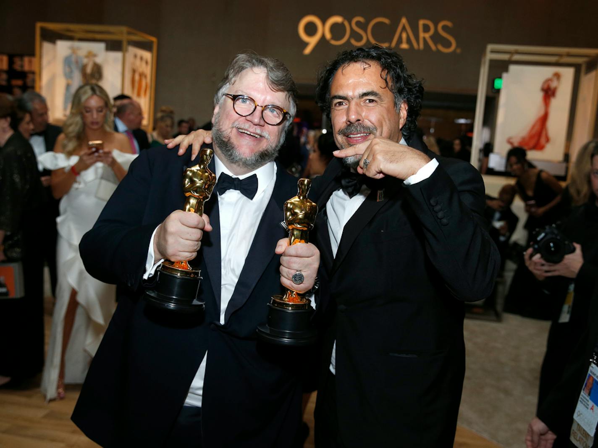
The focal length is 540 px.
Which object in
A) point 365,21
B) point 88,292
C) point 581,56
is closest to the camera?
point 88,292

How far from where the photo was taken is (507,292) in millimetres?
6715

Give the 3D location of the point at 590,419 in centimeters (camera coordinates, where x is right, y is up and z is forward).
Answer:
(89, -59, 164)

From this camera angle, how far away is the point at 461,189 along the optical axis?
1.67m

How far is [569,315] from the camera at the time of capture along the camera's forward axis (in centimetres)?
292

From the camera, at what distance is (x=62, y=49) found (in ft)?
28.1

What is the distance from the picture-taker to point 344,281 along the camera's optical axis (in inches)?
69.4

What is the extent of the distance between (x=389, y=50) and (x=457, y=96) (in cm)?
1044

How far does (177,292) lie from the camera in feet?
4.71

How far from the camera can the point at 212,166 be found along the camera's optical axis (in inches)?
75.8

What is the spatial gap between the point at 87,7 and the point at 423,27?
24.9 ft

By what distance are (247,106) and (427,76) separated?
10.3 meters

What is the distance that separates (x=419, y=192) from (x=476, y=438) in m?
2.86

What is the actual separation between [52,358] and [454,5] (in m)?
10.5

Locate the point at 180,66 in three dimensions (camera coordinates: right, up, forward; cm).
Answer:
(-269, 356, 1219)

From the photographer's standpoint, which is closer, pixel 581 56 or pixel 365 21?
pixel 581 56

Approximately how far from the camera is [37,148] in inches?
233

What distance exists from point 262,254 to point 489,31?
1107 centimetres

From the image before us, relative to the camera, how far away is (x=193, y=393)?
1806mm

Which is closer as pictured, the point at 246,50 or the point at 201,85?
the point at 246,50

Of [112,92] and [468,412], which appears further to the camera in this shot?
[112,92]

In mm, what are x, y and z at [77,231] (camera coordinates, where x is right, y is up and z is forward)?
(-1522, -55, 3701)

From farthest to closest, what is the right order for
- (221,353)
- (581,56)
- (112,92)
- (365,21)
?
(365,21), (112,92), (581,56), (221,353)
